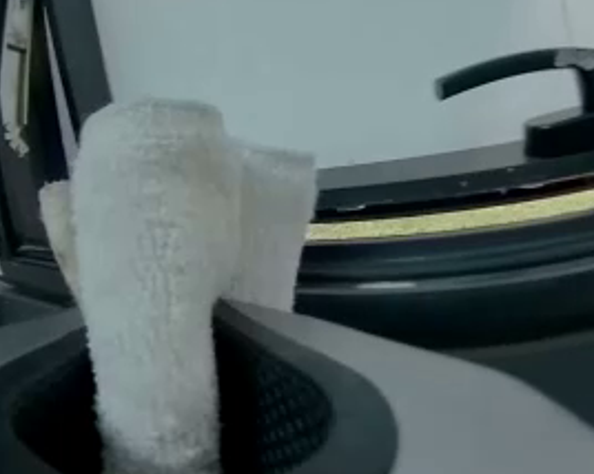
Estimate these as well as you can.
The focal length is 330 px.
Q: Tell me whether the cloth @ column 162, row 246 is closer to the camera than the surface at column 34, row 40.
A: yep
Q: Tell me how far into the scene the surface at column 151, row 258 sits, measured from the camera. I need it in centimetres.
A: The depth of the surface at column 151, row 258 is 8.1cm.
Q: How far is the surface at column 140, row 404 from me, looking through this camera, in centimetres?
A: From the lens, the surface at column 140, row 404 is about 8.4cm away.
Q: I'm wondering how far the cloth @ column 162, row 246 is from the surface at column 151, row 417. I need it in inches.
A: The distance of the surface at column 151, row 417 from the cloth @ column 162, row 246 is about 1.9in.
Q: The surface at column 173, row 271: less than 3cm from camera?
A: nope
